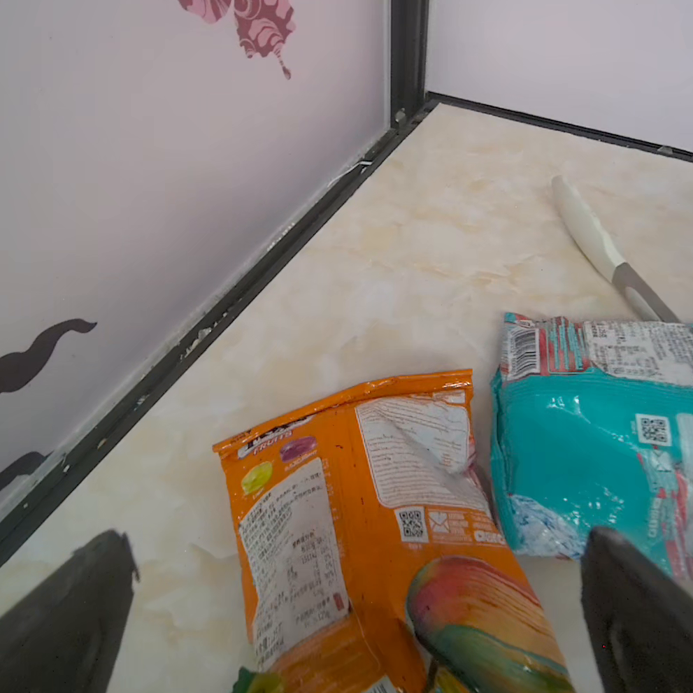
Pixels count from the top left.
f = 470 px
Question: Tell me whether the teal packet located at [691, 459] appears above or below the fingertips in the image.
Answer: Above.

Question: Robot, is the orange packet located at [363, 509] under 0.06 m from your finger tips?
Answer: No.

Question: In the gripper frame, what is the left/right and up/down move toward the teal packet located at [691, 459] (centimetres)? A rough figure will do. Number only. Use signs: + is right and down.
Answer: (14, 6)

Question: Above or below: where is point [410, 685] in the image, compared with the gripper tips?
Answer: Below.

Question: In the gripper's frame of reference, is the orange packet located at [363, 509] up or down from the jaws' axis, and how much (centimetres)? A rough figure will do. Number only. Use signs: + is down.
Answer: 6

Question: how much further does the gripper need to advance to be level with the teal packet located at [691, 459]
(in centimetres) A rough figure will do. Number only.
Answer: 8

